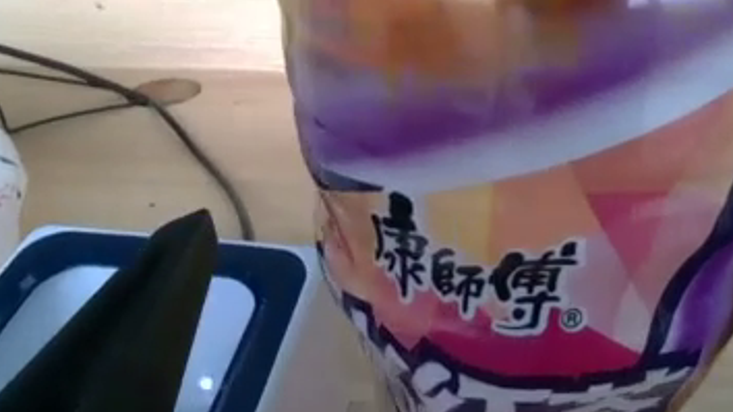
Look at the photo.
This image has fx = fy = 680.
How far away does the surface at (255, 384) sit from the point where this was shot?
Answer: 0.17m or so.
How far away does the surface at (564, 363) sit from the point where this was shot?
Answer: 0.07m or so.
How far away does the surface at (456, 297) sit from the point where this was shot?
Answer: 0.07m or so.
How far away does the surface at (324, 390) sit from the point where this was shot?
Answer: 0.20m or so.
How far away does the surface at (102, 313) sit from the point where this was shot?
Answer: 0.09m or so.
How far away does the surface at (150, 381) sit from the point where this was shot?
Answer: 0.09m or so.
